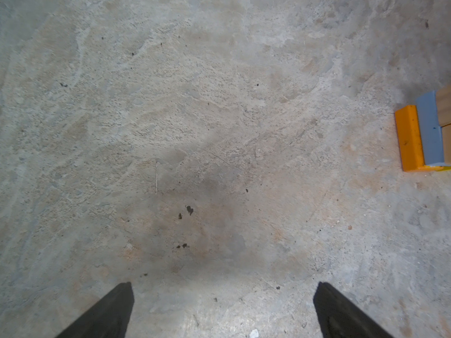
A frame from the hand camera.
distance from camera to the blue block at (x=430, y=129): 17 centimetres
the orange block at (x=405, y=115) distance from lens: 19 centimetres
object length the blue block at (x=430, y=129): 6 centimetres
